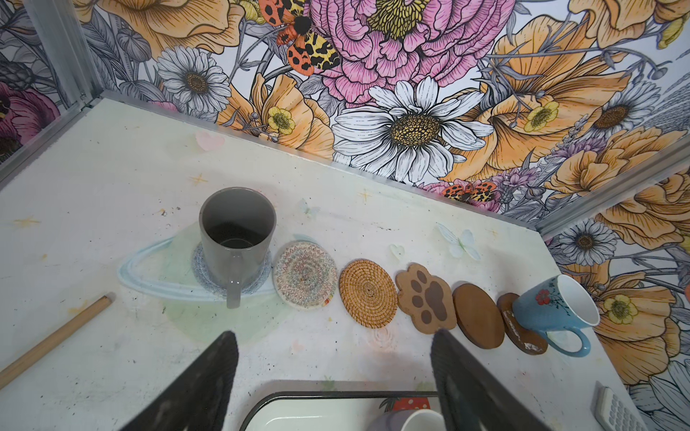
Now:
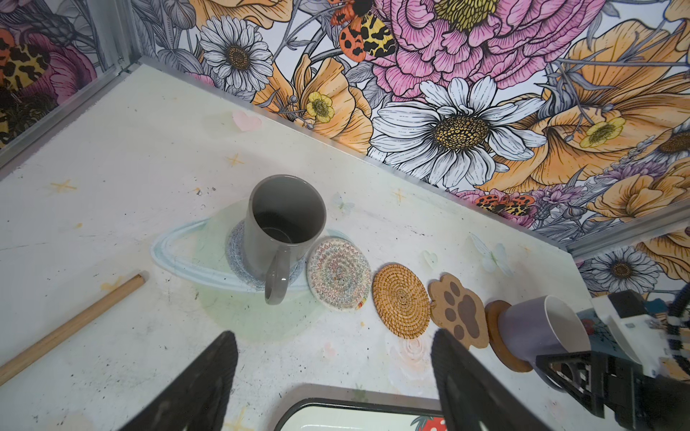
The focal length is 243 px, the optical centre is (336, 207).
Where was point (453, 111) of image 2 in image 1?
[403, 111]
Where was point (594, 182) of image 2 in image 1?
[546, 163]
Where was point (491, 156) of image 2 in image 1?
[447, 149]
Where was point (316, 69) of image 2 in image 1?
[271, 86]
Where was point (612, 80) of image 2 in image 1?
[538, 69]
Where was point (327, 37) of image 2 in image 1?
[275, 56]
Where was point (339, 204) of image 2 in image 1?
[304, 210]
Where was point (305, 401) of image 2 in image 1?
[272, 395]
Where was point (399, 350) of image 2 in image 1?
[367, 340]
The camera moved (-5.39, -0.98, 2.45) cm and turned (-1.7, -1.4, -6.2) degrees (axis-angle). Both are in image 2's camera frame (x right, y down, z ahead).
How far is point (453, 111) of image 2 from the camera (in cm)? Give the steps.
Match in image 1: (403, 111)
Lens distortion: small
Without the rotation = (403, 111) rotated by (1.7, 1.4, 6.2) degrees = (421, 110)
Shift in x = 421 - 453 = -32 px
Pixels from centre = 421 - 336 = 85 px
Depth = (focal length * move right - pixels from centre * move ahead) / shift = (243 * (-5.39) - 85 * 2.45) / (-32) = (-1309.77 - 208.25) / (-32) = -1518.02 / (-32) = 47.4 cm
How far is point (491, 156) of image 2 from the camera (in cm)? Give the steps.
Match in image 1: (447, 149)
Lens distortion: small
Without the rotation = (447, 149) rotated by (1.7, 1.4, 6.2) degrees = (461, 154)
Shift in x = 461 - 491 = -30 px
Pixels from centre = 461 - 336 = 125 px
Depth = (focal length * move right - pixels from centre * move ahead) / shift = (243 * (-5.39) - 125 * 2.45) / (-30) = (-1309.77 - 306.25) / (-30) = -1616.02 / (-30) = 53.9 cm
